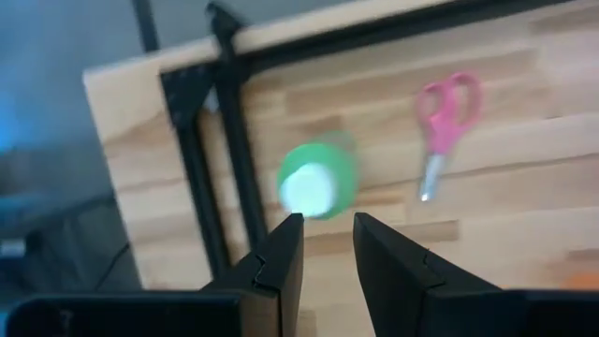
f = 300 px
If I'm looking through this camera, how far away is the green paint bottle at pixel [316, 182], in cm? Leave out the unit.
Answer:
16.1
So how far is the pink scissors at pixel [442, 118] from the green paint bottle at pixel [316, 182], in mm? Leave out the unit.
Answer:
187
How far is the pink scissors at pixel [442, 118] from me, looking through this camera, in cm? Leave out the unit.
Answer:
28.8
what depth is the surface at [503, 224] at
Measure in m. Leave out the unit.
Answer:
0.299
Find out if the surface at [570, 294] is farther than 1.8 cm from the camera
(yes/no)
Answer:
yes
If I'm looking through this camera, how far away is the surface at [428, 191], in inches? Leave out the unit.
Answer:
12.0
